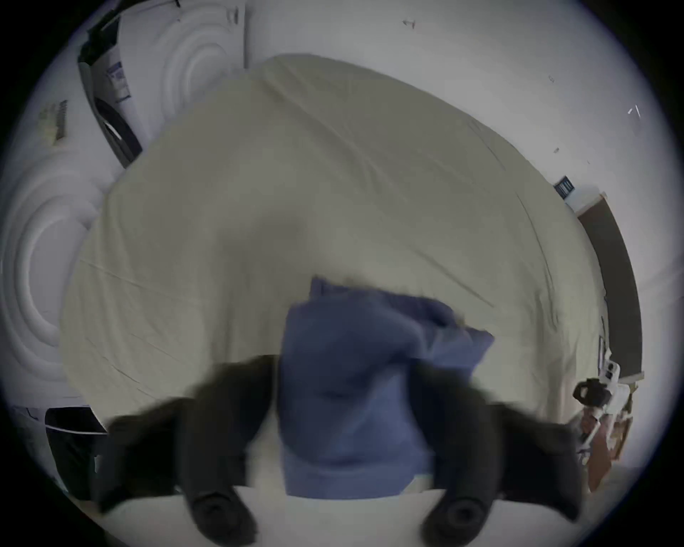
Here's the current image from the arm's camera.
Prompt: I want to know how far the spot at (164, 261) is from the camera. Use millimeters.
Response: The spot at (164, 261) lies at roughly 155 millimeters from the camera.

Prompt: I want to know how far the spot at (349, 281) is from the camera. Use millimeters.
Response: The spot at (349, 281) lies at roughly 193 millimeters from the camera.

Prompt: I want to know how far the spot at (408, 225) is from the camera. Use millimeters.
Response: The spot at (408, 225) lies at roughly 231 millimeters from the camera.

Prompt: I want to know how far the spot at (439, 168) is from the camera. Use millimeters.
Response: The spot at (439, 168) lies at roughly 293 millimeters from the camera.

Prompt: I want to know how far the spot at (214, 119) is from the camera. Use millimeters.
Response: The spot at (214, 119) lies at roughly 232 millimeters from the camera.

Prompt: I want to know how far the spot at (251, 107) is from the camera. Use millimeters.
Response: The spot at (251, 107) lies at roughly 256 millimeters from the camera.

